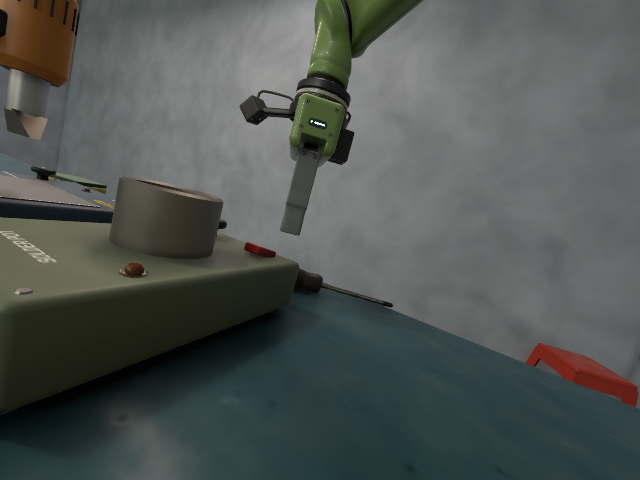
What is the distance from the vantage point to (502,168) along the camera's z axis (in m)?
1.836

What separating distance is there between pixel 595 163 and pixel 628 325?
96.1cm

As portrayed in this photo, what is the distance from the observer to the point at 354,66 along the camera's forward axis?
7.540ft

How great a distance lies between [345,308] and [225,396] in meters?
0.198

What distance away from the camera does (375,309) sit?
349 millimetres

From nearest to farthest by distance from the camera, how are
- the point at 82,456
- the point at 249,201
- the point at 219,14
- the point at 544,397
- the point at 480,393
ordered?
the point at 82,456 → the point at 480,393 → the point at 544,397 → the point at 249,201 → the point at 219,14

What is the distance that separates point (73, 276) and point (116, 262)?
0.028 metres

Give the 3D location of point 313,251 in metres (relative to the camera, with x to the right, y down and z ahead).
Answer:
(-0.059, 0.104, 2.453)

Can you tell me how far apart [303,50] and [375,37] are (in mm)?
2711

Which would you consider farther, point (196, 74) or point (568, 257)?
point (196, 74)

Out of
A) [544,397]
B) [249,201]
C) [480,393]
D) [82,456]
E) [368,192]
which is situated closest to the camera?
[82,456]

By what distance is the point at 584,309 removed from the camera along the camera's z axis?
1649mm

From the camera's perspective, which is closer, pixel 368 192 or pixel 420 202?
pixel 420 202

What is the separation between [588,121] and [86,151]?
228.57 inches

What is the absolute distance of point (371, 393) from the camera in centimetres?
17.7

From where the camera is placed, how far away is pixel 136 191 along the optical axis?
16.8 centimetres

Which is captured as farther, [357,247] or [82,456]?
[357,247]

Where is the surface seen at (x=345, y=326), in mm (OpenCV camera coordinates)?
(25, 86, 271)

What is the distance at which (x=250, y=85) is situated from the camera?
2783 millimetres

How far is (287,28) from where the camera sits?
259.3 centimetres

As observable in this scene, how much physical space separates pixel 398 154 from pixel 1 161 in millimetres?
2088

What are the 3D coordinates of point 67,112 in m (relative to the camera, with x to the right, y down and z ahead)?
(-4.107, -2.074, 4.425)

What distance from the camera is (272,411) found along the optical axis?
0.461 feet
